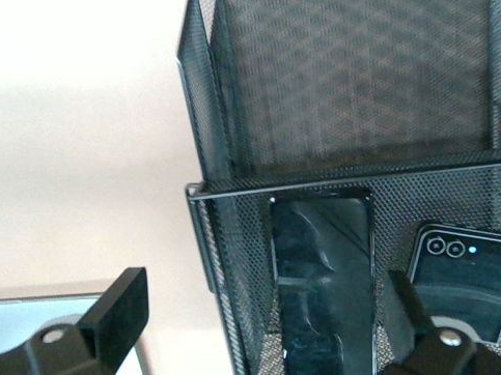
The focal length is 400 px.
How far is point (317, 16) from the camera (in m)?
0.365
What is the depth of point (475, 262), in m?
0.272
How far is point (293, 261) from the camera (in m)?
0.282
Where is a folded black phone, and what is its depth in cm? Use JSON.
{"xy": [466, 277], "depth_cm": 27.5}
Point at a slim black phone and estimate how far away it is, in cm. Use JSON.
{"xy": [322, 283], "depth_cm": 28.6}
